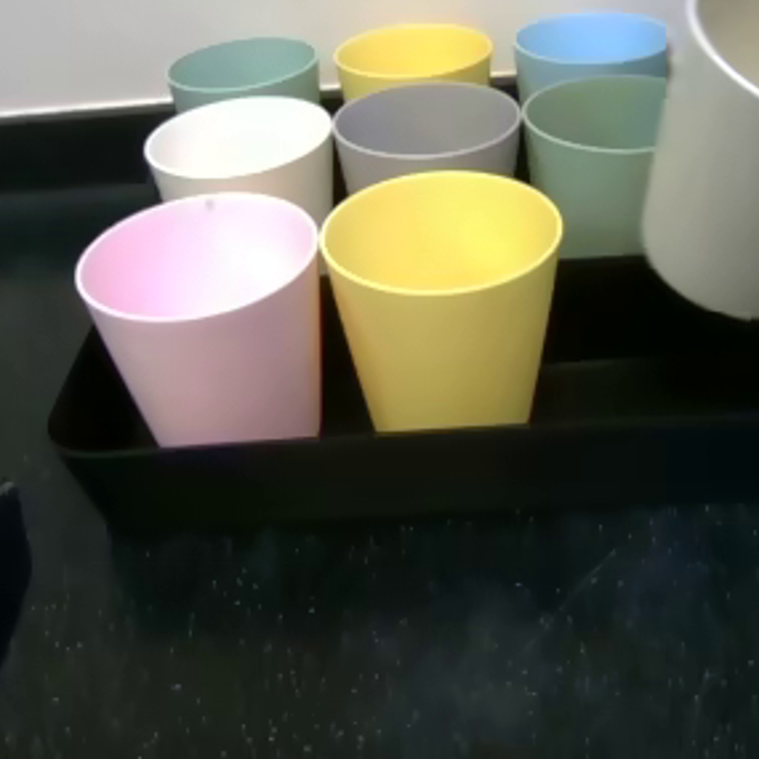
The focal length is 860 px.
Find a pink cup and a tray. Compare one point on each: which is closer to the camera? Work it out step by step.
Pink cup: pixel (193, 278), depth ≈ 31.0 cm
Tray: pixel (680, 435), depth ≈ 27.0 cm
Compare the depths: 27.0 < 31.0
Answer: tray
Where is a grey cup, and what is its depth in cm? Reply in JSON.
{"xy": [419, 129], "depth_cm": 38.8}
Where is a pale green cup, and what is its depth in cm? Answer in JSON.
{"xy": [589, 118], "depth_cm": 39.4}
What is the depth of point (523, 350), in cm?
27.7
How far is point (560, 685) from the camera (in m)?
0.245
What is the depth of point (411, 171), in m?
0.336
